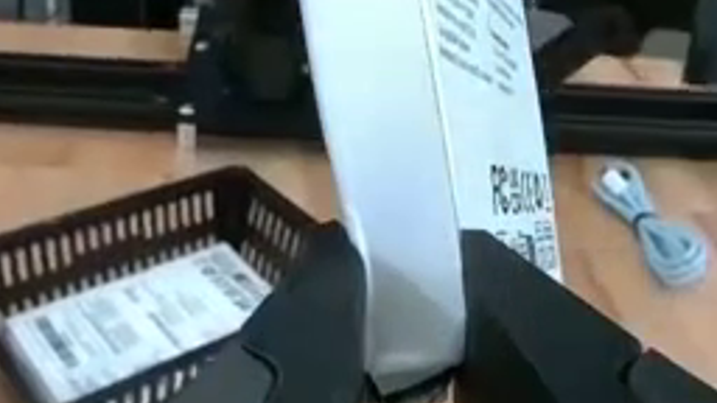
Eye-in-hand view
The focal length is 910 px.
point-to-point distance point (7, 186)–point (345, 356) (mm):
490
point (345, 356) vs point (326, 43) farther:
point (326, 43)
measured depth of point (284, 71) (mm):
577
distant one of point (82, 74), point (583, 29):
point (82, 74)
